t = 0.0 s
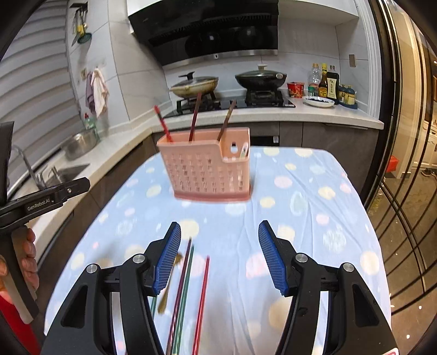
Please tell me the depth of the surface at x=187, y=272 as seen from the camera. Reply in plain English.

9.8 in or so.

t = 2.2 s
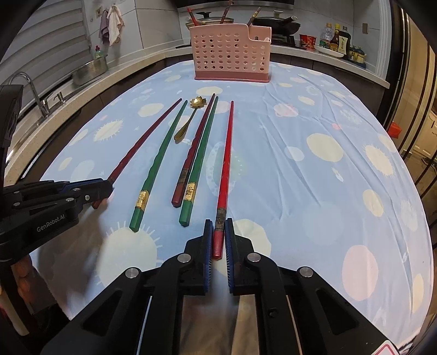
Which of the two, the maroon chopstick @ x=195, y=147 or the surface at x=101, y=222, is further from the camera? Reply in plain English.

It's the maroon chopstick @ x=195, y=147.

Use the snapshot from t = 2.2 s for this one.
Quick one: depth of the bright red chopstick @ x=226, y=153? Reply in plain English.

Looks like 7.0 in.

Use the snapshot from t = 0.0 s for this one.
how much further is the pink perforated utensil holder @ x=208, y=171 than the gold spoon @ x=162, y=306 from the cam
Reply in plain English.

About 5.3 in further away.

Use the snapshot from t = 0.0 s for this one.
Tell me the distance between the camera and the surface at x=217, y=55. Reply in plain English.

About 38.8 in from the camera.

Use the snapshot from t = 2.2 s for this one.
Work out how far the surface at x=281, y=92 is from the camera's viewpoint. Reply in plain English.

It's roughly 11.5 in from the lens.

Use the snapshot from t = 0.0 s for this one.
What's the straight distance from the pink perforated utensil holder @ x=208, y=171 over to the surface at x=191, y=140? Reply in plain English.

Around 3.3 in.

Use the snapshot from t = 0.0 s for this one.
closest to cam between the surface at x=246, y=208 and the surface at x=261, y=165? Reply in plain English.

Should be the surface at x=246, y=208.

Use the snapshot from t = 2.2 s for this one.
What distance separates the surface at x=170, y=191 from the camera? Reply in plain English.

Maybe 6.0 in.

